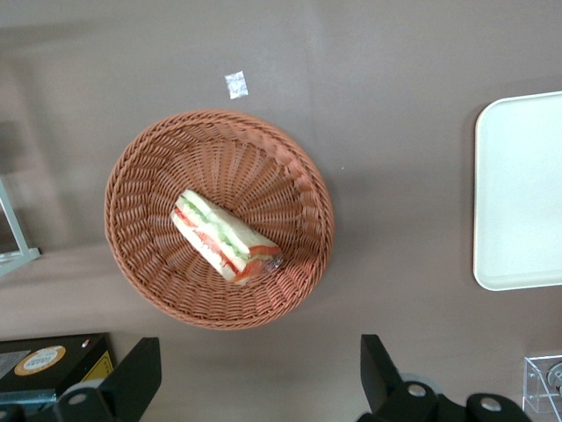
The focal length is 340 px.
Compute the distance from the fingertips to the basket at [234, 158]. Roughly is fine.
13 in.
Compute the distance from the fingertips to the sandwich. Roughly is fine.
10 in.
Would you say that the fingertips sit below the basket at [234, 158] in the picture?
Yes.
